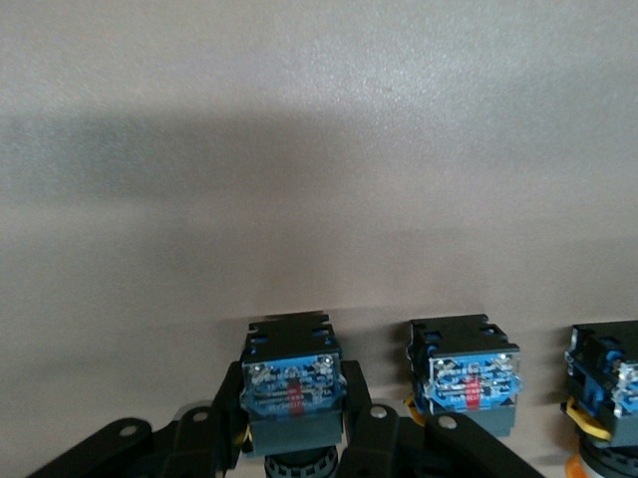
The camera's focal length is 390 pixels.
- the button seen at (291, 373) z distance from camera: 13.1 cm
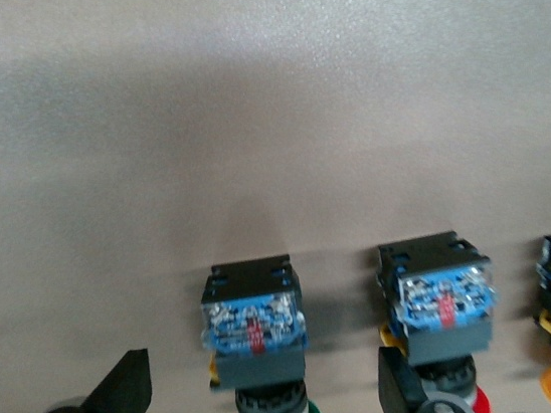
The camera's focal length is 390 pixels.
- the red-capped button seen at (443, 307) z distance from camera: 13.3 cm
